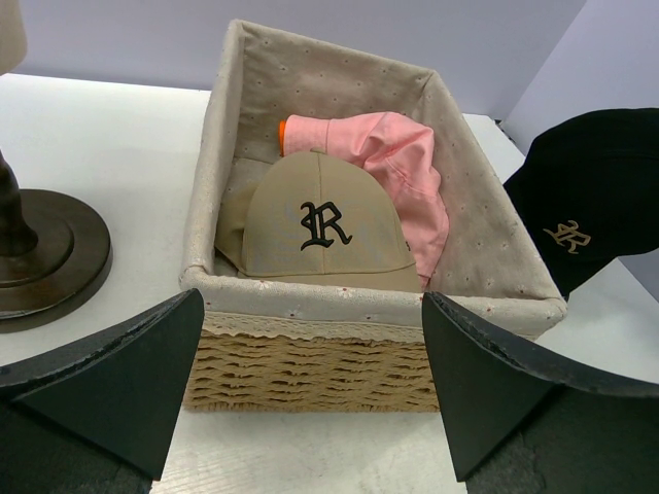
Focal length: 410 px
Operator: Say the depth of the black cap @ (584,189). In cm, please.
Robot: 42.3
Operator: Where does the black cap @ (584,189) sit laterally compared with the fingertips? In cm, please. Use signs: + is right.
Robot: 27.2
